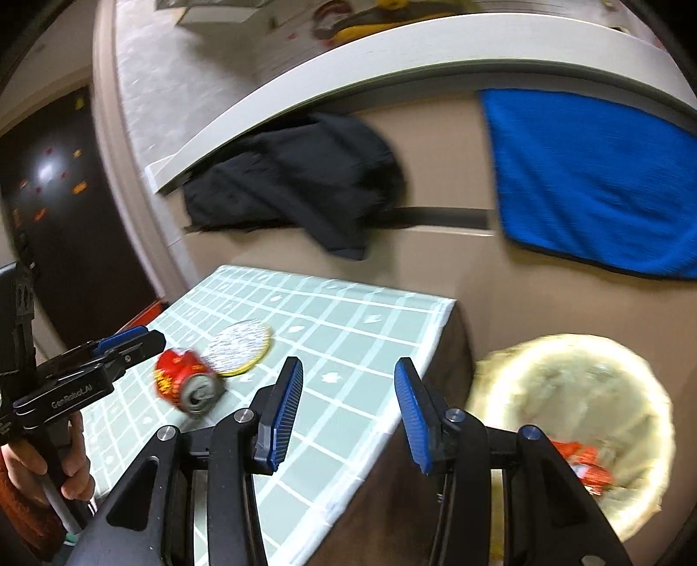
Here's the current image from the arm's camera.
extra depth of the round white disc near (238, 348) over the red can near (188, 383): 4 inches
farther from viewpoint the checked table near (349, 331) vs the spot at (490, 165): the checked table near (349, 331)
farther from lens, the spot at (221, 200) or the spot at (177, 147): the spot at (177, 147)
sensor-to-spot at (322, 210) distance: 14 inches
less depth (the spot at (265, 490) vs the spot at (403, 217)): the spot at (265, 490)
